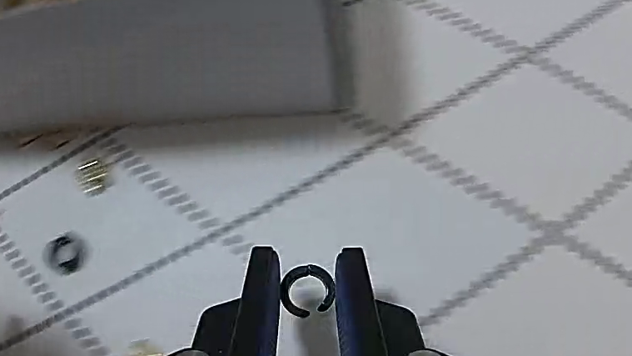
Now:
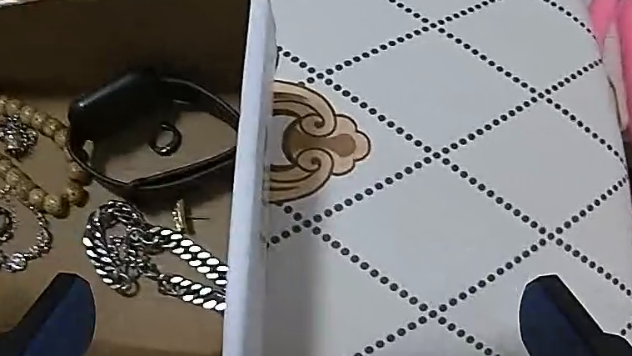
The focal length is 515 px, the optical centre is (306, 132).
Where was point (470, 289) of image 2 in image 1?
[563, 35]
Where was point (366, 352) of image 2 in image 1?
[468, 94]
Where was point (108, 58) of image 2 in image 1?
out of view
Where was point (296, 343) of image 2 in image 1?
[389, 91]
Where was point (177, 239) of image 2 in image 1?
hidden
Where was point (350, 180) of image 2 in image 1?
out of view
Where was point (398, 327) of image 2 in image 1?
[497, 69]
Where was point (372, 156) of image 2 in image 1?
out of view
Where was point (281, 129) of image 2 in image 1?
out of view
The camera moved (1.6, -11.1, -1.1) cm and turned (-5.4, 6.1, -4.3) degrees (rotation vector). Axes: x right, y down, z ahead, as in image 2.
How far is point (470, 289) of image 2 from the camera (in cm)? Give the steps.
In image 1: (563, 35)
Lens distortion: too large to triangulate
Depth ≈ 19.5 cm
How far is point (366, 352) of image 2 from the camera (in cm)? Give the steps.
In image 1: (468, 94)
Lens distortion: too large to triangulate
Depth ≈ 18.7 cm
